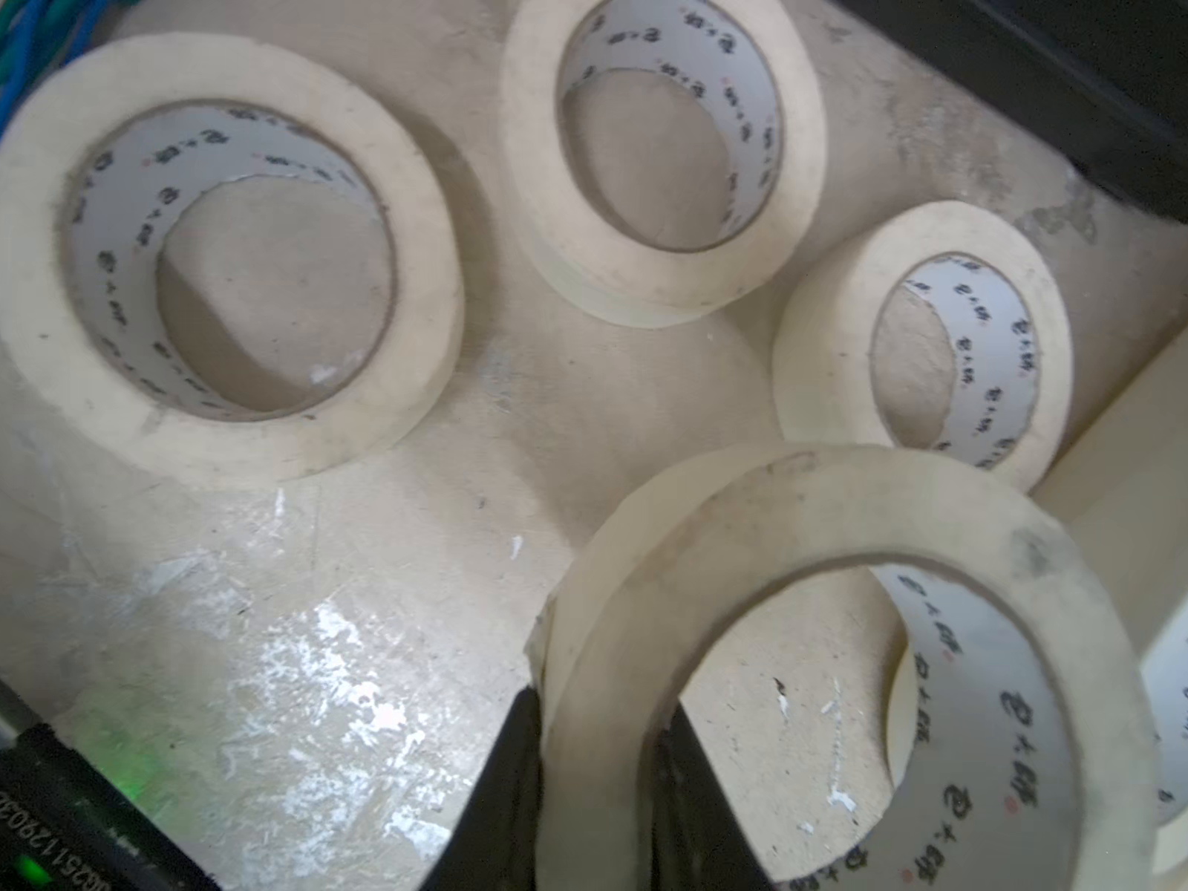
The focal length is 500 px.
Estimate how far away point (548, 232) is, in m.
0.154
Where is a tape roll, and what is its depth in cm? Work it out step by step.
Location: (727, 47)
Opposite edges: (506, 163), (826, 163)
Apparent size = 826 − 506 = 320 px
True size ≈ 11.0 cm
Distance = focal length × true size / apparent size = 500 × 11.0 / 320 = 17.2 cm
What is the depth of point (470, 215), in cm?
18.3
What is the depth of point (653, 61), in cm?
19.2
